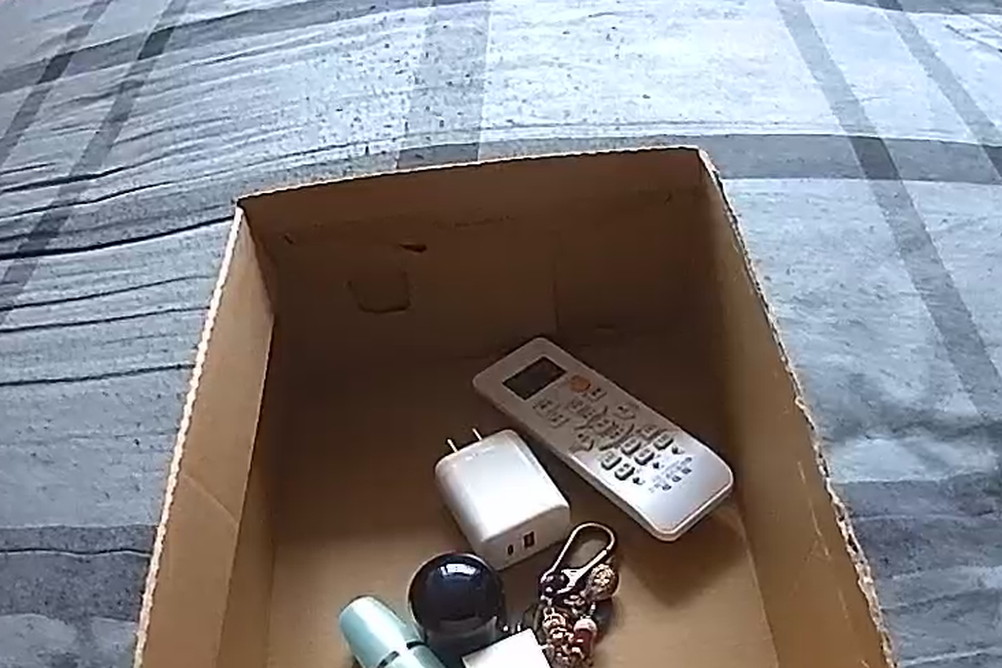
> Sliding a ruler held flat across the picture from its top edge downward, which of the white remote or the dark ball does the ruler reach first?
the white remote
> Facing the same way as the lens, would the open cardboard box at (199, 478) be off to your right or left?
left
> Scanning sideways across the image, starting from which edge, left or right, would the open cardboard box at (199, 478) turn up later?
right
